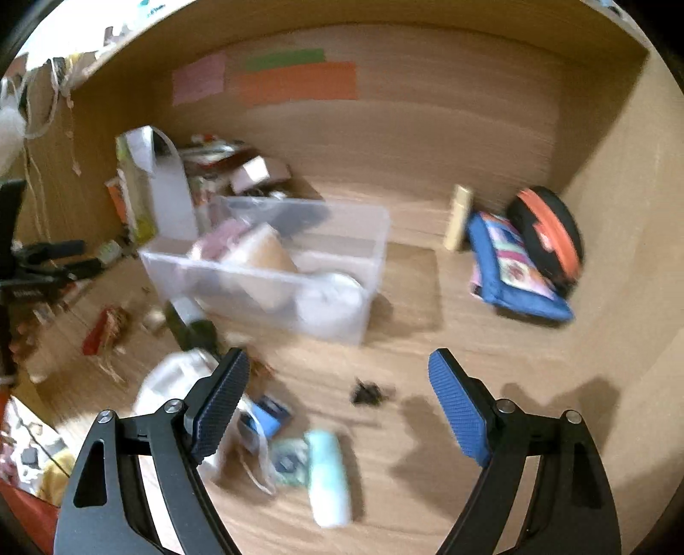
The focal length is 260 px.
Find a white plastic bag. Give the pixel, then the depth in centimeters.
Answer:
(180, 384), 14.2 centimeters

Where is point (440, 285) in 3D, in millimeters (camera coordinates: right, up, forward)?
(127, -1, 312)

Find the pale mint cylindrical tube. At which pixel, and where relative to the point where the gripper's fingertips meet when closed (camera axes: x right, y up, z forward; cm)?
(329,478), offset (-0.6, -8.8, 0.7)

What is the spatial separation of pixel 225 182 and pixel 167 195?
0.367 feet

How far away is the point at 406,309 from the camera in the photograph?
281mm

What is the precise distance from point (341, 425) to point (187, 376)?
117 millimetres

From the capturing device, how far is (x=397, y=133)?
1.109ft

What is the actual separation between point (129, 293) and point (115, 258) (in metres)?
0.14

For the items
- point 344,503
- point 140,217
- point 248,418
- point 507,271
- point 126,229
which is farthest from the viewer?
point 126,229

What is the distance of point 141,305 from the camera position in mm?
278

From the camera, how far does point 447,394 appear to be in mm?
90

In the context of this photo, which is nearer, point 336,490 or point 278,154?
point 336,490

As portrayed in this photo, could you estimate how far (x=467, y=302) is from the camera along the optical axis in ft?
0.95

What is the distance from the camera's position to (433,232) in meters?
0.41

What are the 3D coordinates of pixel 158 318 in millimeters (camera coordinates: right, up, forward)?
(-208, -39, 255)

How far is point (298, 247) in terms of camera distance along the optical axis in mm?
374

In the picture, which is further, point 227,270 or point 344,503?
point 227,270

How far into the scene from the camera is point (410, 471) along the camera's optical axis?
0.488ft

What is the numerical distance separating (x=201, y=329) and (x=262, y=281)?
0.07m
